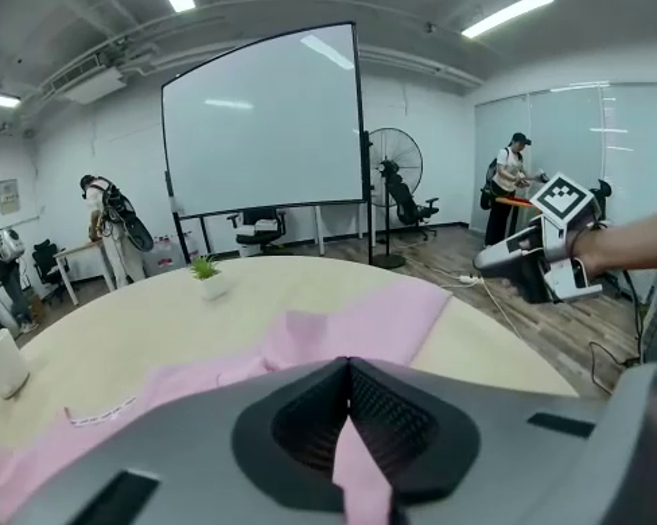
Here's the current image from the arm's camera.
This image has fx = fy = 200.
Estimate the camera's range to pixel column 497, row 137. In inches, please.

92.0 in from the camera.

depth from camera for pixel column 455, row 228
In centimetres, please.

About 341.1 cm.

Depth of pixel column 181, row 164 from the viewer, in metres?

Its depth is about 1.002 m.

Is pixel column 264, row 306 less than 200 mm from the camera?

no

